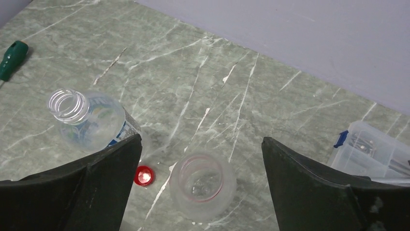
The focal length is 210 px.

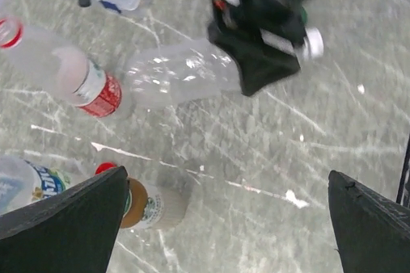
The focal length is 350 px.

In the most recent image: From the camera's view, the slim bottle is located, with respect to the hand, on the left.
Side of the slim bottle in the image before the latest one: left.
